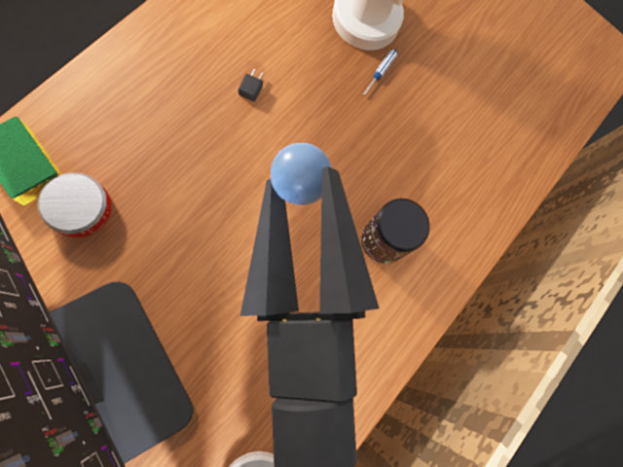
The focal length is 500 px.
Let me know the depth of the ball @ column 299, row 173. Use cm. A rough figure will do. Use a full sentence.
The distance from the camera to the ball @ column 299, row 173 is 41 centimeters.
Let me know the depth of pixel column 424, row 64. Use cm. A rough figure will do. Use a full sentence.
The distance from the camera to pixel column 424, row 64 is 83 centimeters.
Let me know the depth of pixel column 622, row 288. Use cm. A rough figure will do. Use a full sentence.
The distance from the camera to pixel column 622, row 288 is 161 centimeters.
Let me know the depth of the screwdriver @ column 384, row 67. Use cm. A rough figure will do. Use a full sentence.
The distance from the camera to the screwdriver @ column 384, row 67 is 81 centimeters.
Let me know the depth of the can @ column 74, row 204. Use cm. A rough figure will do. Use a full sentence.
The distance from the camera to the can @ column 74, row 204 is 69 centimeters.
Let me know the depth of pixel column 119, row 411. Use cm. A rough figure will do. Use a full sentence.
The distance from the camera to pixel column 119, row 411 is 66 centimeters.
